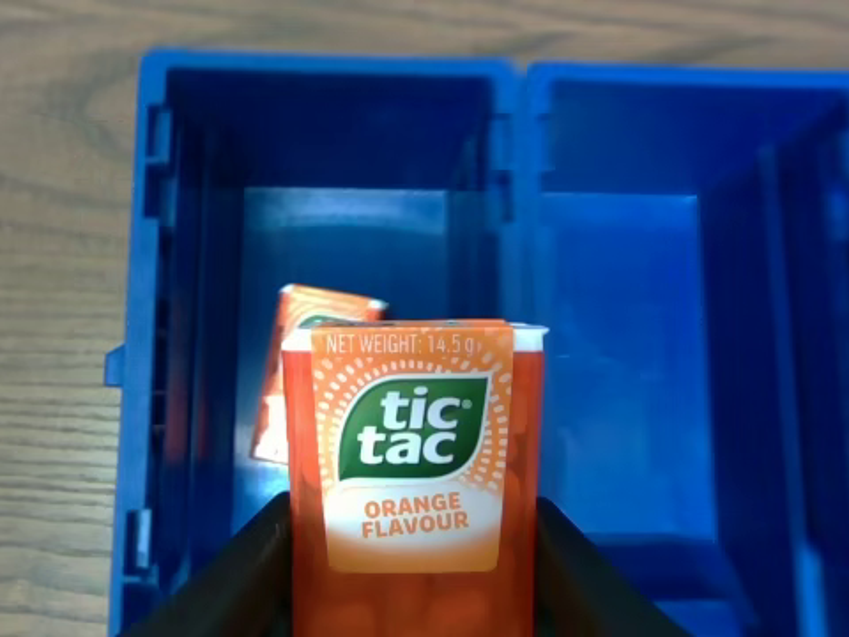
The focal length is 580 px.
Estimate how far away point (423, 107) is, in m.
0.169
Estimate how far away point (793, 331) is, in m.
0.177
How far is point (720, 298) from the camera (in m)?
0.215
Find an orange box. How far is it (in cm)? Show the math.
Location: (411, 395)
Edge pixels: (290, 478), (536, 478)
Span in the image = 536 − 290 = 246 px
Actual span ≈ 3.5 cm
Distance from the camera = focal length × actual span / span in the image = 580 × 3.5 / 246 = 8.3 cm
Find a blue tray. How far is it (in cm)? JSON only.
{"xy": [680, 213], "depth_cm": 23.4}
